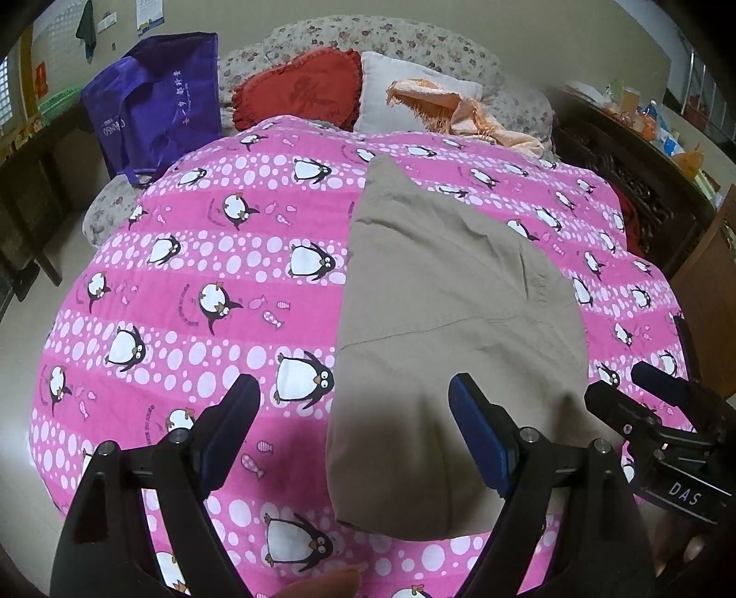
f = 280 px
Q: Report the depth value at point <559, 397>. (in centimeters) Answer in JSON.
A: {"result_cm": 15.5}
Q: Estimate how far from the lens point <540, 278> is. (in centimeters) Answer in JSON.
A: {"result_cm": 21.1}
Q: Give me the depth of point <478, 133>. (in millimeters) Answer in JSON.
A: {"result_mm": 626}
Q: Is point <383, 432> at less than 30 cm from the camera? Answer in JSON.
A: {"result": true}
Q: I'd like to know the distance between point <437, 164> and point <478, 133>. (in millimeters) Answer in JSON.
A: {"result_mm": 385}
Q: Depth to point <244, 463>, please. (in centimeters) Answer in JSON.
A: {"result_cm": 18.1}
